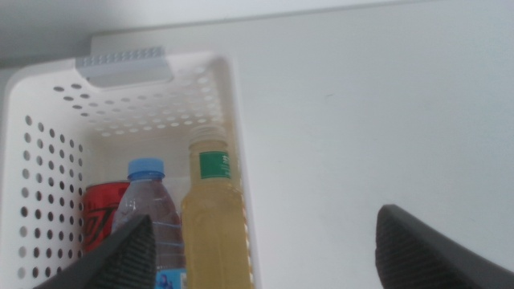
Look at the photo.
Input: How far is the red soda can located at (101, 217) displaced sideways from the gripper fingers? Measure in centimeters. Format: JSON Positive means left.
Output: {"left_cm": 14.9}
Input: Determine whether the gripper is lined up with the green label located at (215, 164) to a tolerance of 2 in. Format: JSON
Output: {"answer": false}
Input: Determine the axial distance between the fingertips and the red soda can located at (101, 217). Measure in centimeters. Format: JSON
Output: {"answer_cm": 19.2}
